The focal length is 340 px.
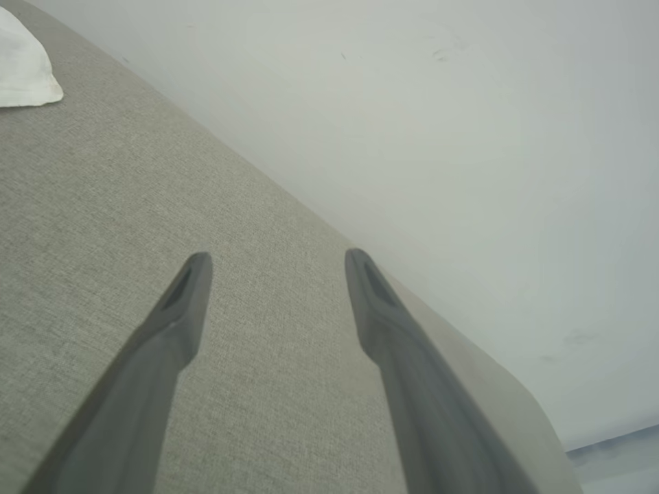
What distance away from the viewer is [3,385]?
0.134 metres

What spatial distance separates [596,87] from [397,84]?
29.7cm

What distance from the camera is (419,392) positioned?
6.6 centimetres

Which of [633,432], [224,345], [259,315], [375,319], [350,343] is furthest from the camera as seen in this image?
[633,432]

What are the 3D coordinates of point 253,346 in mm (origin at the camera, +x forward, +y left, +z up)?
(242, 56, -73)

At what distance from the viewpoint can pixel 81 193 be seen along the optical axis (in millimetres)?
214

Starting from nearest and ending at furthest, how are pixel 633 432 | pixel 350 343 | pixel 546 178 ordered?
pixel 350 343, pixel 546 178, pixel 633 432

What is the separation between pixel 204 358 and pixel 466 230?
1.909 ft

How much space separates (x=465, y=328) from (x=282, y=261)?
639mm

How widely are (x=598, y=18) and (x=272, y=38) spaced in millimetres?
457

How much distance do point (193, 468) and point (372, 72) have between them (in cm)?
53.4

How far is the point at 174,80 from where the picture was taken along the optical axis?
1.713ft

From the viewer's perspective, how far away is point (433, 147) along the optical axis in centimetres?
57.8

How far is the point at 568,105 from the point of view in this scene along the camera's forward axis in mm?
538

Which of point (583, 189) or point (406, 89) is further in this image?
point (583, 189)

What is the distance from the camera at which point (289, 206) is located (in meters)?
0.416

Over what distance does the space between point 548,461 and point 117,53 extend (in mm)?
914

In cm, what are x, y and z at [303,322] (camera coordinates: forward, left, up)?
(29.5, 2.3, -6.6)

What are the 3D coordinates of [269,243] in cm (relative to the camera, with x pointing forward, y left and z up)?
(33.0, 6.0, 0.3)

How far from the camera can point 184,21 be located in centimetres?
47.5

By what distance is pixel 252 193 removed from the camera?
14.63 inches

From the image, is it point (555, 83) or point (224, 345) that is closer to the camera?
point (224, 345)

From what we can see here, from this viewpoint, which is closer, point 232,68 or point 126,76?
point 126,76
